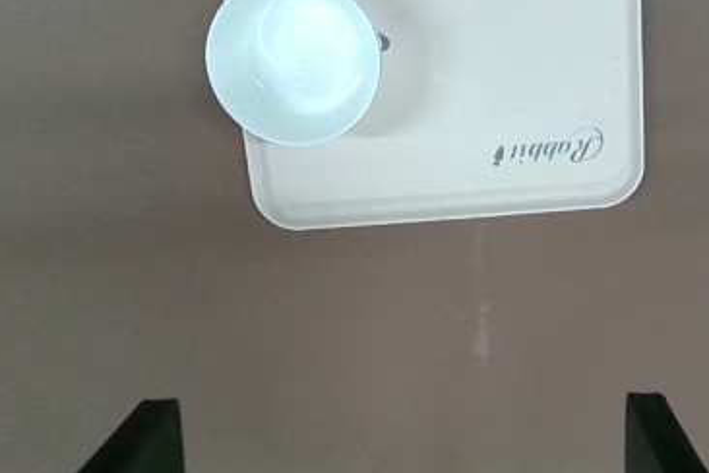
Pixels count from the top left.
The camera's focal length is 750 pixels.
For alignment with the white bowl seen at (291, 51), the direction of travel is left.
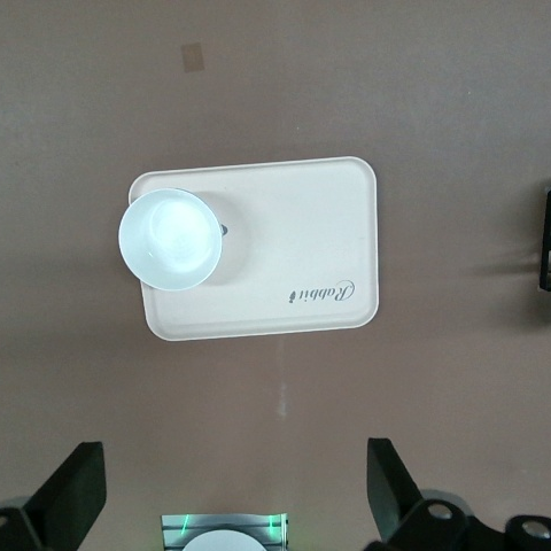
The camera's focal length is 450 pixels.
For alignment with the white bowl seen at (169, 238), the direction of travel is left.
